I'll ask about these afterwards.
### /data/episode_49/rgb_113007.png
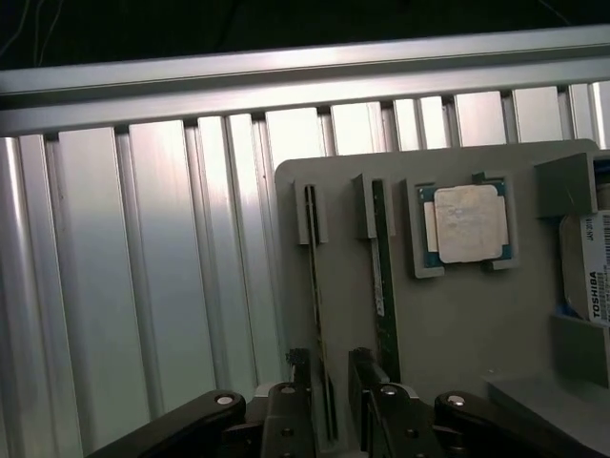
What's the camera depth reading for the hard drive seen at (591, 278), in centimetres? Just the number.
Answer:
20.4
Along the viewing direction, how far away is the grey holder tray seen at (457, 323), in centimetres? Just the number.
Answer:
22.5
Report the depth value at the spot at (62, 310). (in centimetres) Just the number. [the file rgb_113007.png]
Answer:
21.4
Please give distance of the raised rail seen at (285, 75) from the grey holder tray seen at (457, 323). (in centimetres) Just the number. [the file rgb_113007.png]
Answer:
18.3
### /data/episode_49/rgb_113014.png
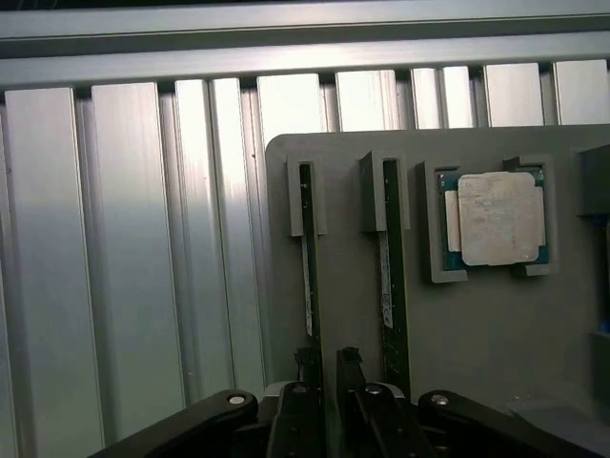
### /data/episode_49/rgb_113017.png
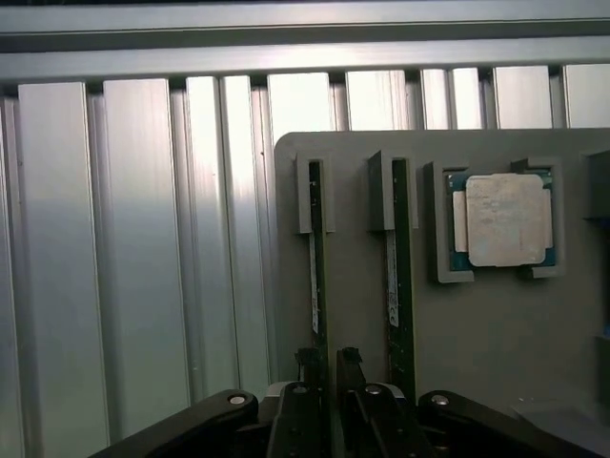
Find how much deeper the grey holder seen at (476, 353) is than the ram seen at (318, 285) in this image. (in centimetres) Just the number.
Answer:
2.6
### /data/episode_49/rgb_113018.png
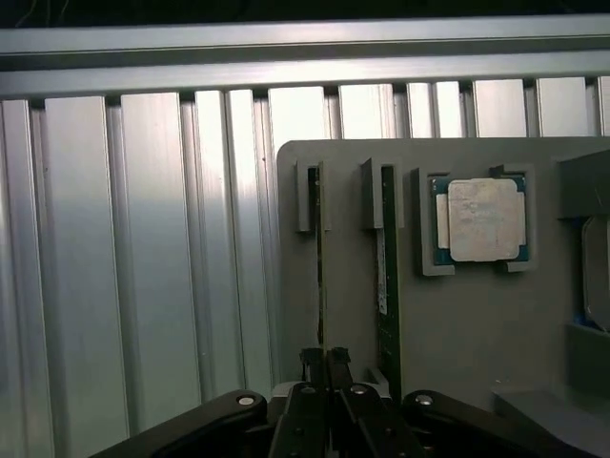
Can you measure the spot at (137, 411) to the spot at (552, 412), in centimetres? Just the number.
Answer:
21.5
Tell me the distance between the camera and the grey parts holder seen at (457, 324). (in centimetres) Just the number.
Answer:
20.7
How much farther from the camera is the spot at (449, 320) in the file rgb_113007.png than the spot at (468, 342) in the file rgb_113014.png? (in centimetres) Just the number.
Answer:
3.9
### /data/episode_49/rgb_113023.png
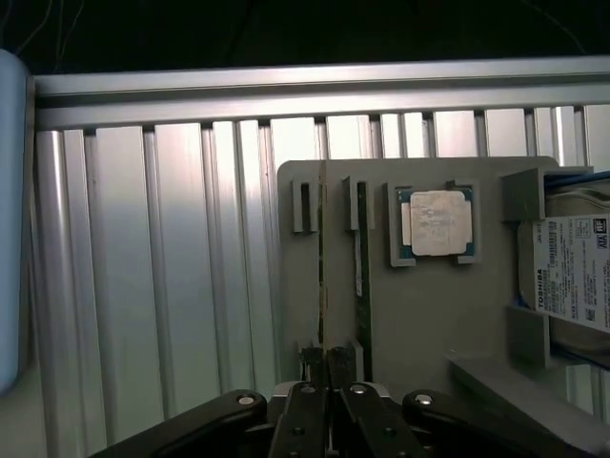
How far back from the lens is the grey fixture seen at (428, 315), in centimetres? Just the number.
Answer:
26.4
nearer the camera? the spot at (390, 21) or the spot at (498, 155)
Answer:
spot at (498, 155)
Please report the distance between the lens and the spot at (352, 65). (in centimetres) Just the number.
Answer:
27.1
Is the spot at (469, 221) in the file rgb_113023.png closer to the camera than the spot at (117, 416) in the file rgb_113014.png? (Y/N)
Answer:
N
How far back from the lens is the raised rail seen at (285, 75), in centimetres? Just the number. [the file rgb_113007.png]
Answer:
22.8
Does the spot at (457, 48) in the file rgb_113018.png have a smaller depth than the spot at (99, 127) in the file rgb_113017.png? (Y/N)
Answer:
N
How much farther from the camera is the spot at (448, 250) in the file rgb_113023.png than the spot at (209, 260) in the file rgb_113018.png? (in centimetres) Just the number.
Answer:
4.7
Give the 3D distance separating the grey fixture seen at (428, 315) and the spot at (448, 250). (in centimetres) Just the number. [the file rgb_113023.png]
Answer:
4.9
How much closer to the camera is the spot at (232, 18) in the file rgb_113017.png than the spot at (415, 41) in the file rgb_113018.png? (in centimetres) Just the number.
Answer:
3.0
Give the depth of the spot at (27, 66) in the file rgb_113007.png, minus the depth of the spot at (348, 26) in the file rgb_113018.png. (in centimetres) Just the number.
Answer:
79.3
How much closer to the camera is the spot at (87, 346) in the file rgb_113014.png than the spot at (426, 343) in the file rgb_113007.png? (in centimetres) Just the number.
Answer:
4.4
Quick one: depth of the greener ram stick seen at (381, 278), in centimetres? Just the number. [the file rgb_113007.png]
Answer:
20.5
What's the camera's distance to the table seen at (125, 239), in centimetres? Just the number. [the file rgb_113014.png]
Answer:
18.2
